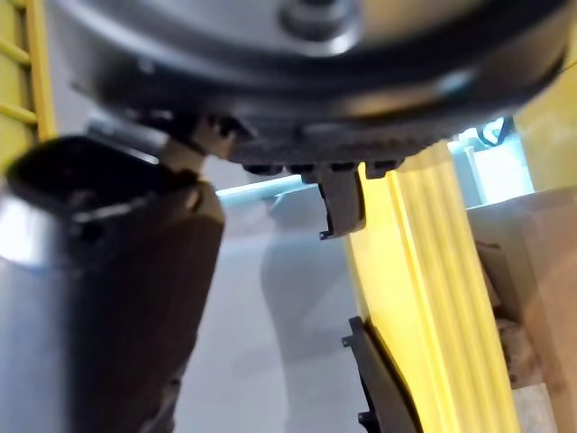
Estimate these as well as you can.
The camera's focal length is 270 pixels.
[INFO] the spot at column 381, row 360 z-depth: 12.8 inches
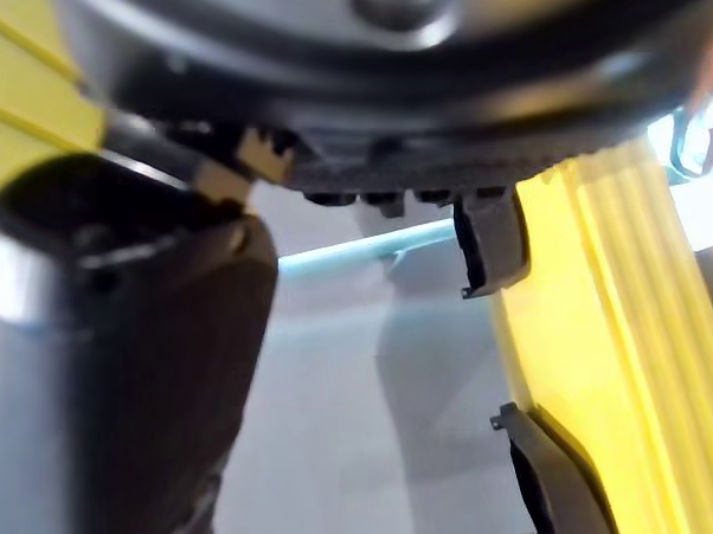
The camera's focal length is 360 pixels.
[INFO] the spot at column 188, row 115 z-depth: 2.0 inches
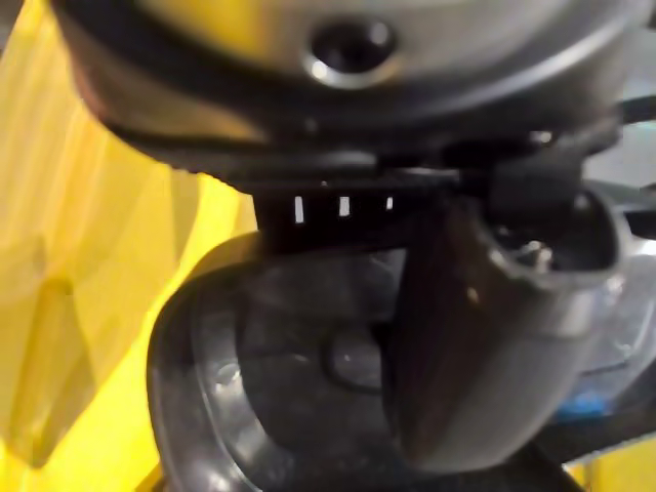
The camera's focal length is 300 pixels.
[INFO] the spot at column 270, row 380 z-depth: 4.1 inches
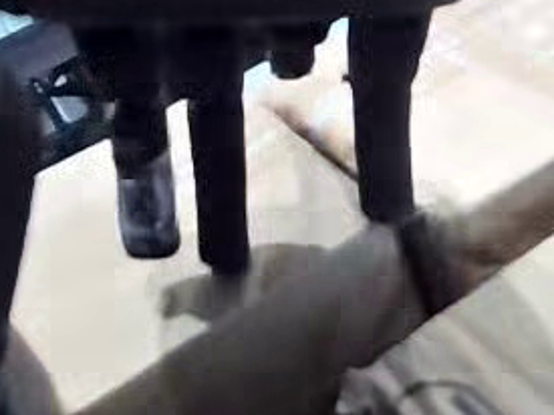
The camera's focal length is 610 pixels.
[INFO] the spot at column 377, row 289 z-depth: 6.3 inches
